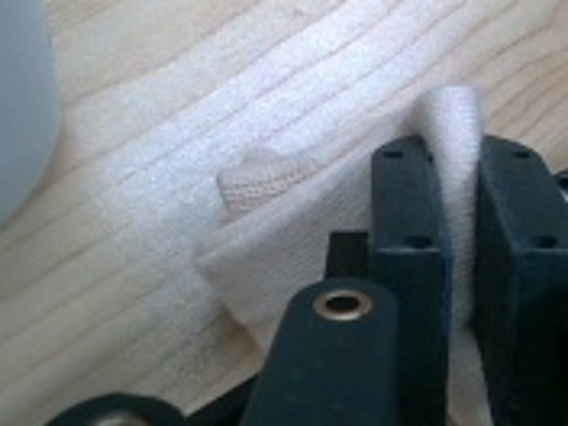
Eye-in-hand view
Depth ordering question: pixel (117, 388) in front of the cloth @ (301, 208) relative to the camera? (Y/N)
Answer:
N
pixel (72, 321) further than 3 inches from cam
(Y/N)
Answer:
Y
